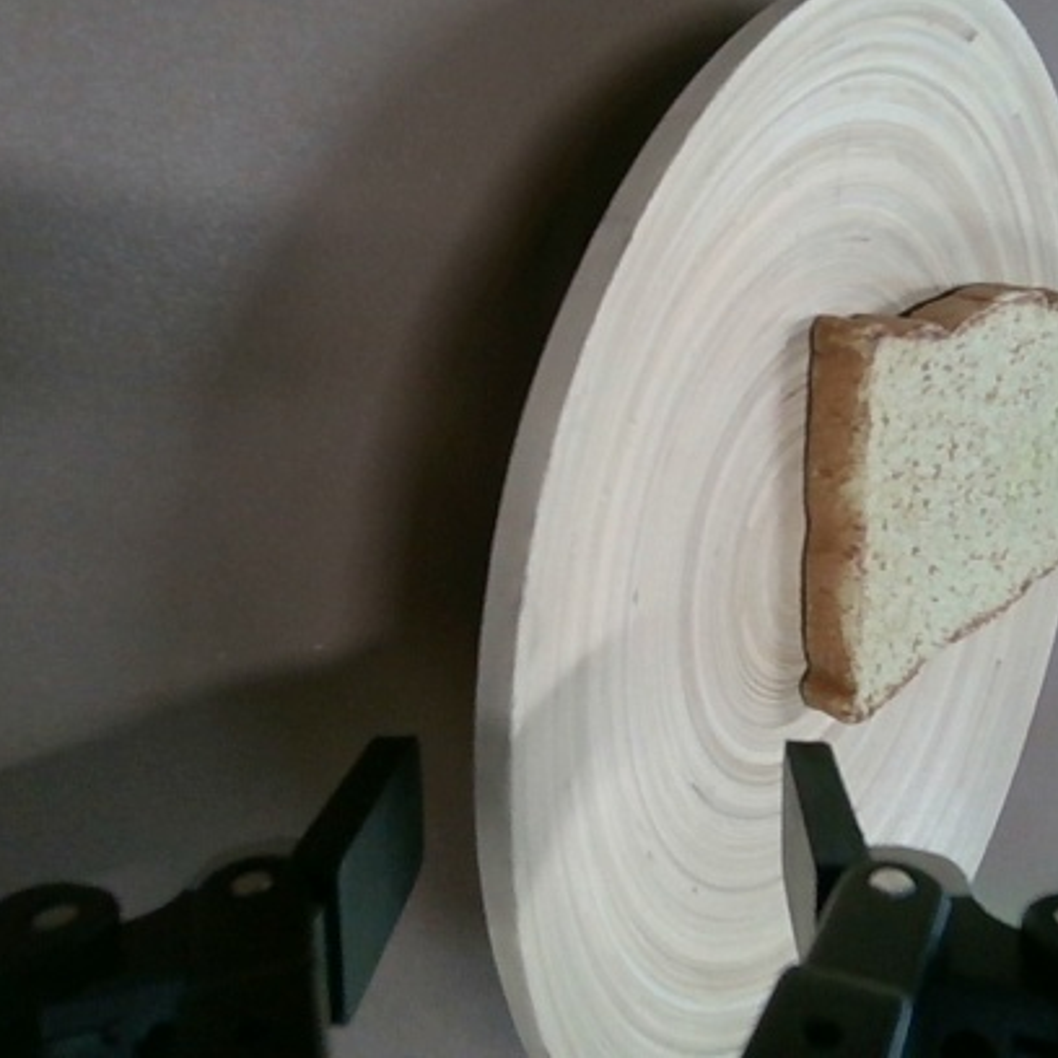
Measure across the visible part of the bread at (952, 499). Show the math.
Real size ≈ 11.2 cm
Opposite edges: (947, 643), (961, 288)
Size in the image = √((961 − 947)² + (643 − 288)²) = 355 px
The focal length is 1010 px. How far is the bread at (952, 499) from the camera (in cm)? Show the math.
Distance = focal length × real size / size in the image = 1010 × 11.2 / 355 = 31.9 cm
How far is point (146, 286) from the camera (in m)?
0.143
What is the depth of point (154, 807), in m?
0.155
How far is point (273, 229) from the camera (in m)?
0.157
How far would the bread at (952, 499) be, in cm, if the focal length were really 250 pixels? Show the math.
Distance = focal length × real size / size in the image = 250 × 11.2 / 355 = 7.9 cm
